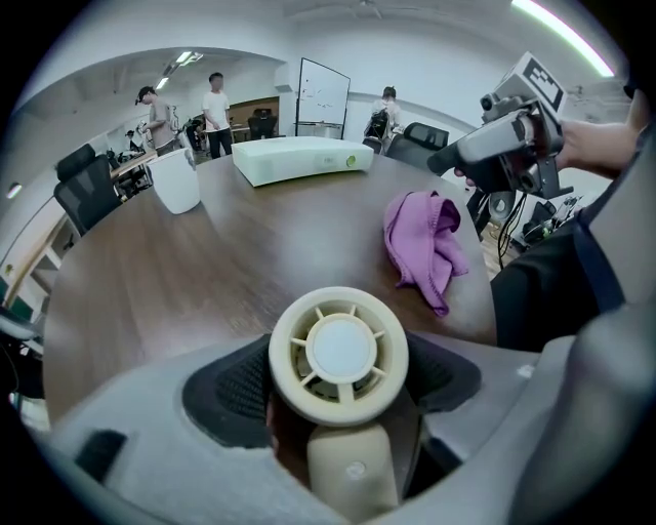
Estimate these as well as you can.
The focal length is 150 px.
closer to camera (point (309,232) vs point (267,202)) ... Point (309,232).
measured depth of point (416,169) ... 0.567 metres.
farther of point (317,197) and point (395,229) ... Point (317,197).
